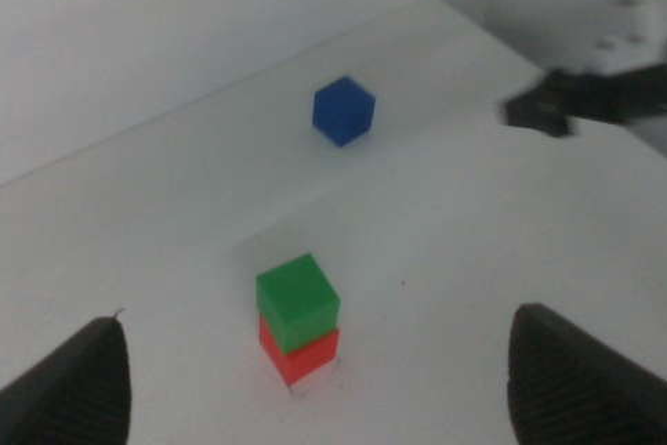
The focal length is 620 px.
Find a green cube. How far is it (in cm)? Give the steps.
Location: (296, 299)
Edges: (279, 265), (316, 339)
Span in the image = √((316 − 279)² + (339 − 265)²) = 83 px
Real span ≈ 6.8 cm
Distance = focal length × real span ÷ span in the image = 620 × 6.8 ÷ 83 = 50.8 cm
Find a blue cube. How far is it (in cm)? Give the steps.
Location: (343, 100)
Edges: (320, 90), (365, 130)
Span in the image = √((365 − 320)² + (130 − 90)²) = 60 px
Real span ≈ 7.1 cm
Distance = focal length × real span ÷ span in the image = 620 × 7.1 ÷ 60 = 73.4 cm
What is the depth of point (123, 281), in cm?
62.1
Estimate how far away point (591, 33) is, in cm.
89.2
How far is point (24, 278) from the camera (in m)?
0.618
